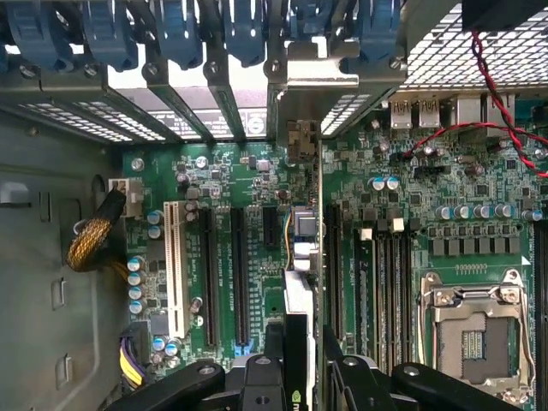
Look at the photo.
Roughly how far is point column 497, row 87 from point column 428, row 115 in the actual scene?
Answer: The straight-line distance between point column 497, row 87 and point column 428, row 115 is 1.5 inches.
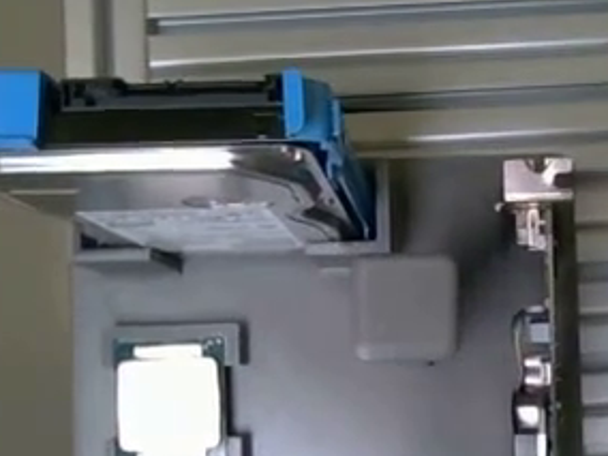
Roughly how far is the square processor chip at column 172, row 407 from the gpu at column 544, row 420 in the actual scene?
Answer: The straight-line distance between the square processor chip at column 172, row 407 and the gpu at column 544, row 420 is 6.2 inches.
